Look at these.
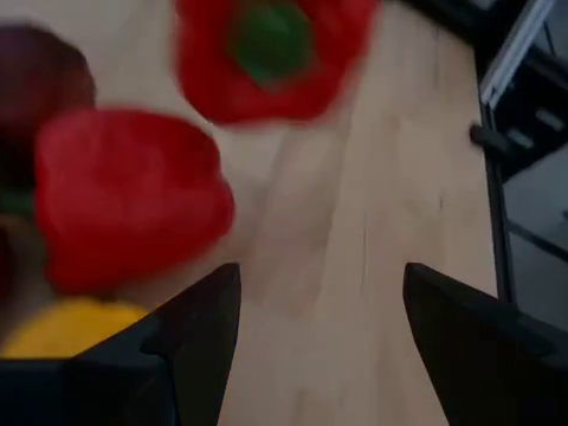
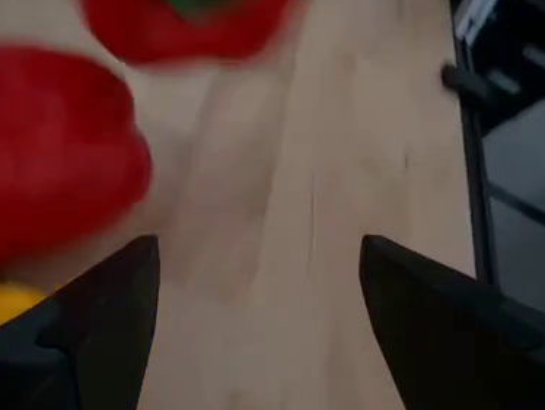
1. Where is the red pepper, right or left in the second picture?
left
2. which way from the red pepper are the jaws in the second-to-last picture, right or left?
right
